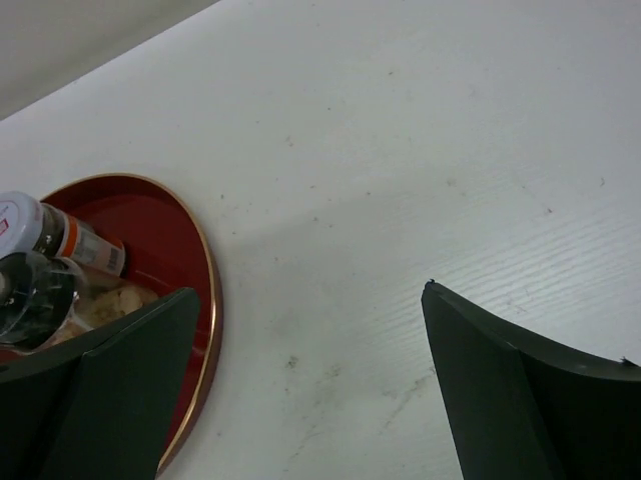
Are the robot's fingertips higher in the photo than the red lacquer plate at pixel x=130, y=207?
no
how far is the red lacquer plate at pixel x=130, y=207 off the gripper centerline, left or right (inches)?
7.0 in left
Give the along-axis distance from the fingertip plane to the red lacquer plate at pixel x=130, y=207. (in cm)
19.0 cm
